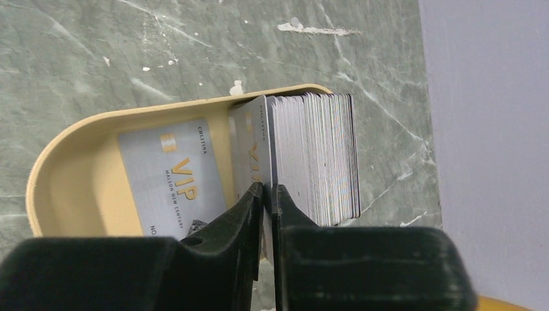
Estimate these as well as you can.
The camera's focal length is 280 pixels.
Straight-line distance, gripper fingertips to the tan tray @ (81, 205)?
100 mm.
